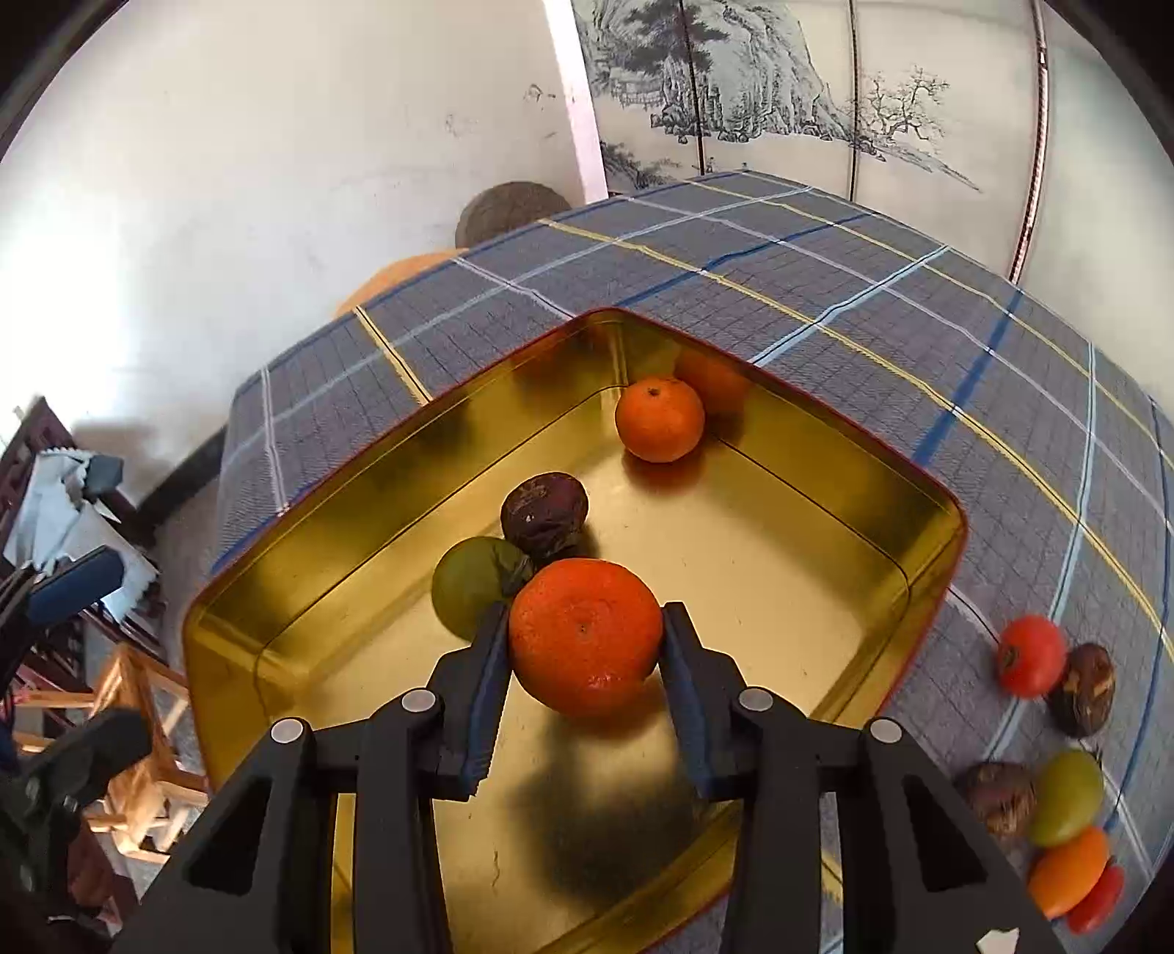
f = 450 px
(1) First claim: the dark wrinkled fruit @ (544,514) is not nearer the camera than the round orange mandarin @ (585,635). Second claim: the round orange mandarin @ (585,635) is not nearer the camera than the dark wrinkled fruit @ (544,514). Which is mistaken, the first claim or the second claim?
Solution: The second claim.
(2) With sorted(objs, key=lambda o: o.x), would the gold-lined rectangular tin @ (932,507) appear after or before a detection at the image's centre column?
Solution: After.
